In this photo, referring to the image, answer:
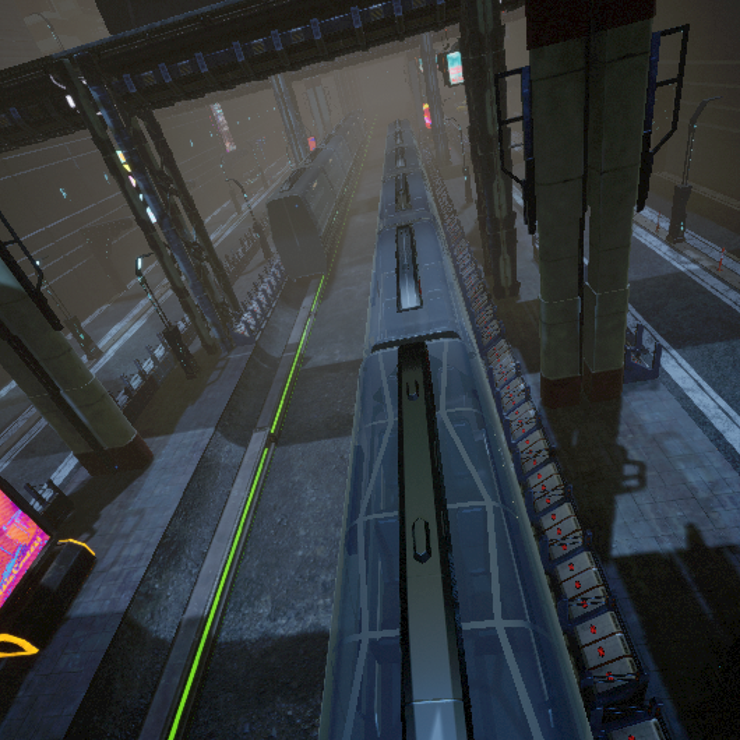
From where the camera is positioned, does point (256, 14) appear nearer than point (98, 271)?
Yes

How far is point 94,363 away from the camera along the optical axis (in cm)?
2463

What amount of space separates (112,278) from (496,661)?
1441 inches

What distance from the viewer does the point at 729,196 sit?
2265cm

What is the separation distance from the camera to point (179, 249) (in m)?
19.0

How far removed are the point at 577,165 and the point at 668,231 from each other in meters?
15.6

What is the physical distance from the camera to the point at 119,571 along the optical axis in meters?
12.4

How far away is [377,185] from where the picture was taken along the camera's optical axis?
1951 inches

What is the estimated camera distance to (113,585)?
12070mm

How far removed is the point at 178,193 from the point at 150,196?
6.22 feet

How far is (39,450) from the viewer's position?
61.1 feet

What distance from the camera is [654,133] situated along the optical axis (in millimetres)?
28827

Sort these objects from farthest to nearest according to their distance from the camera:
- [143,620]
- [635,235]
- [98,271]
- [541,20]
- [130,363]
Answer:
[98,271]
[130,363]
[635,235]
[143,620]
[541,20]

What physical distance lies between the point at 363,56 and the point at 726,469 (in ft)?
142

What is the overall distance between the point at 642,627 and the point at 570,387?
20.6ft

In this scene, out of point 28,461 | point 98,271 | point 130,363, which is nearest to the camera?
point 28,461

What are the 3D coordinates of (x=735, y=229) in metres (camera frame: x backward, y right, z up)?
(-19.60, 16.53, 6.36)

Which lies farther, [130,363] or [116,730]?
[130,363]

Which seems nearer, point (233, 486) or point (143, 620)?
point (143, 620)

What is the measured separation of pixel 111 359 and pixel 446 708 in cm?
2551

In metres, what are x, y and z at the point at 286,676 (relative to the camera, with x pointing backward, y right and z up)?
(-10.15, -1.85, -6.88)

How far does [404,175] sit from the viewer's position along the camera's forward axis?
20842 millimetres

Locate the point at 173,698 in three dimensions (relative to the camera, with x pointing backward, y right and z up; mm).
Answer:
(-9675, -4148, -6979)
